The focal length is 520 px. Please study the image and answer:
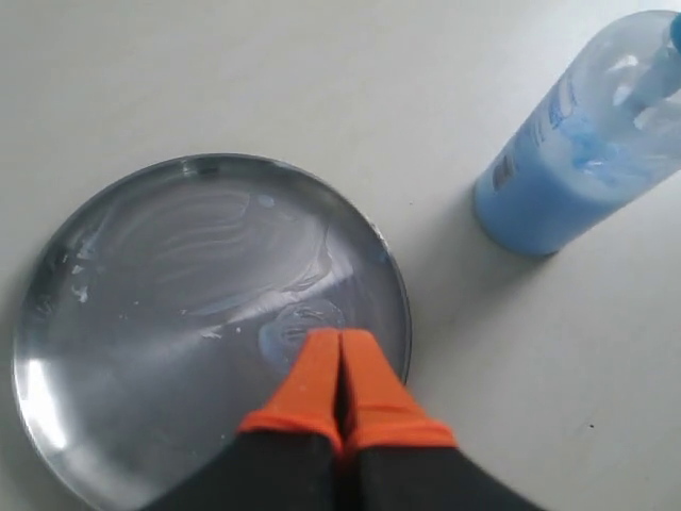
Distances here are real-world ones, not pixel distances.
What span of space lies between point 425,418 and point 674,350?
1.336 feet

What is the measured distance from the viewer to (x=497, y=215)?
39.5 cm

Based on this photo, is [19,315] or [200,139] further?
[200,139]

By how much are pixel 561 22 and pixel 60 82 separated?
45.8cm

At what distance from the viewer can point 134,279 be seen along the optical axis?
36.8 centimetres

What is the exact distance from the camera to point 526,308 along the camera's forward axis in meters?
0.40

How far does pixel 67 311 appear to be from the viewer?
0.35 metres

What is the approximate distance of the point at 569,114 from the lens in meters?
0.30

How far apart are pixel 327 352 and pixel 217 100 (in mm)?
370

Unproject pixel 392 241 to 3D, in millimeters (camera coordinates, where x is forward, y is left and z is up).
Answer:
(407, -42, -7)

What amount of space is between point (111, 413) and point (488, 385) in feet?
0.83

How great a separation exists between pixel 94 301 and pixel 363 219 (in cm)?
19.7

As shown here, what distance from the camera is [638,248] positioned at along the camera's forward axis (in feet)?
1.42

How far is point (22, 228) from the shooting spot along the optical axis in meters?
0.37

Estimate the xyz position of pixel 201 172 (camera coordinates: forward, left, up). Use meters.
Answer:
(0.397, 0.104, 0.044)

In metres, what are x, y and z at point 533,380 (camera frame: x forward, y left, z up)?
(0.380, -0.140, -0.107)

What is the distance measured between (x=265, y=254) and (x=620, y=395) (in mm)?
278

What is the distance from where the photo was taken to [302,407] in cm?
8.3

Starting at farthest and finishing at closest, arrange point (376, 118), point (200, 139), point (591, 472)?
point (376, 118) > point (200, 139) > point (591, 472)

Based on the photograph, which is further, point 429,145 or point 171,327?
point 429,145

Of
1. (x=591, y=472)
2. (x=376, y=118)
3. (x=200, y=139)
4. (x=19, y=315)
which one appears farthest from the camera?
(x=376, y=118)

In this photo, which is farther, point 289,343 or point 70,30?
point 70,30

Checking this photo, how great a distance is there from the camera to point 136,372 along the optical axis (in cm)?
34.6
